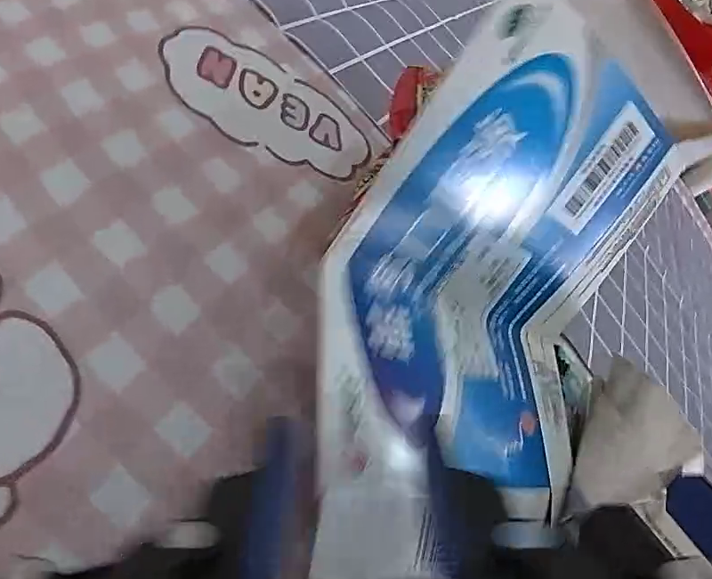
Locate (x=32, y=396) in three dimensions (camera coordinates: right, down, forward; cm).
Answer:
(-7.4, 2.4, 10.8)

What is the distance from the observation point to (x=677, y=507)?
0.518 feet

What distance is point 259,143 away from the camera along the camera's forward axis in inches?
7.69

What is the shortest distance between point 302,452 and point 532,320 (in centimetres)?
9.8

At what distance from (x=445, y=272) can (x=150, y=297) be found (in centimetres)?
8.5

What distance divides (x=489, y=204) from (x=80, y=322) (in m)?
0.116

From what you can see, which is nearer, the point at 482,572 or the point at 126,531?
the point at 482,572

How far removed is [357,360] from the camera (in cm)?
13.9

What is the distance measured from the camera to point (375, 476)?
125 mm

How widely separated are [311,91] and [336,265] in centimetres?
12.2

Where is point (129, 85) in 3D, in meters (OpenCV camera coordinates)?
(-0.077, -0.069, 0.167)

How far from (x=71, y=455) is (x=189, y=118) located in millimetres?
119

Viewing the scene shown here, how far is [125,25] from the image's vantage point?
17.8 centimetres

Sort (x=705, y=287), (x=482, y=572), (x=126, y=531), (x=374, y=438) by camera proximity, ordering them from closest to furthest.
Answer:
1. (x=482, y=572)
2. (x=126, y=531)
3. (x=374, y=438)
4. (x=705, y=287)

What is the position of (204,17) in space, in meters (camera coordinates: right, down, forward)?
(-0.065, -0.116, 0.209)

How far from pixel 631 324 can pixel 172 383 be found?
0.325 metres

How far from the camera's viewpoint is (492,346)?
18.0 centimetres

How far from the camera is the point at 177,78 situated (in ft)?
0.601

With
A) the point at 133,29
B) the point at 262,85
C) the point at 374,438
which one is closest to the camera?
the point at 374,438

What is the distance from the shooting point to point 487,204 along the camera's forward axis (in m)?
0.155

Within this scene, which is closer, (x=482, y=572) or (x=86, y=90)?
(x=482, y=572)

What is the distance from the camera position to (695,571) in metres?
0.065

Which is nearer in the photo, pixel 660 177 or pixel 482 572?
pixel 482 572
